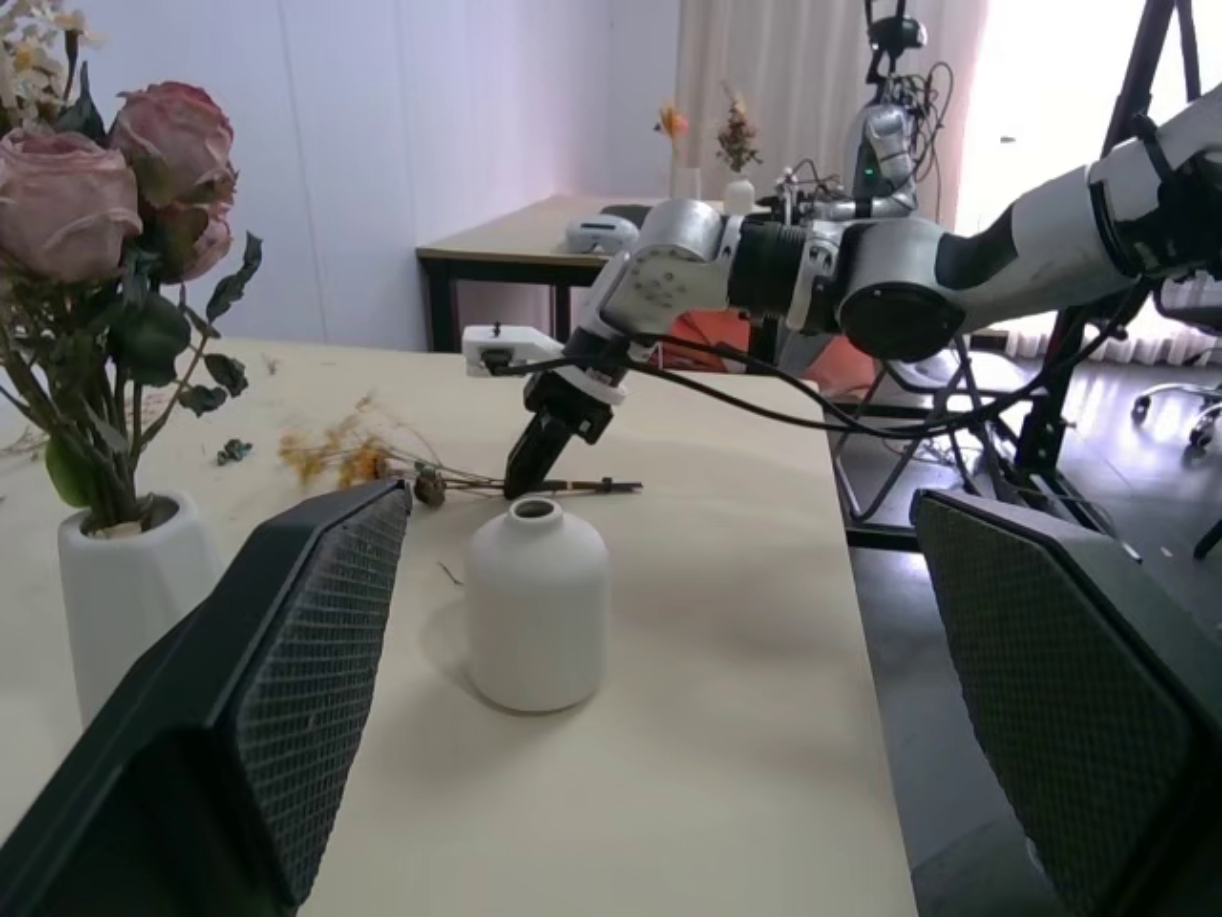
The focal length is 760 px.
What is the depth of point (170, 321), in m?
0.267
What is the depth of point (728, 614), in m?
0.446
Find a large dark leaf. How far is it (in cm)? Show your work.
Location: (226, 371)
Endpoints: (210, 353), (245, 388)
Apparent size = √((245 - 210)² + (388 - 353)²) = 49 px
True size ≈ 1.8 cm
Distance = focal length · true size / apparent size = 760 · 1.8 / 49 = 27.9 cm
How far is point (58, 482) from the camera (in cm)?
26.2
